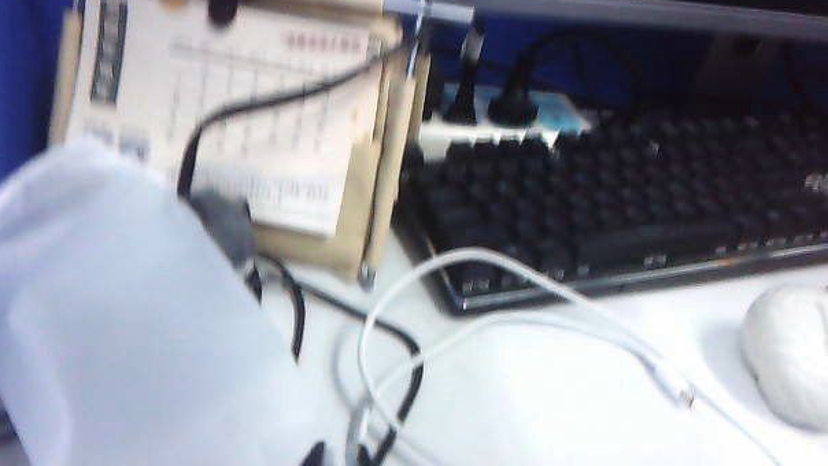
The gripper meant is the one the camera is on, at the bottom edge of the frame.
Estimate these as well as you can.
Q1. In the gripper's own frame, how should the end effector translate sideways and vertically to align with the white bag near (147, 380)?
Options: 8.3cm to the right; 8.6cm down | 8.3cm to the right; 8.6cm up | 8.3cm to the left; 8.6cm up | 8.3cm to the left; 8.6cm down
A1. 8.3cm to the left; 8.6cm down

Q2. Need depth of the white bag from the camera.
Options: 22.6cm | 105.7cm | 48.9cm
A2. 22.6cm

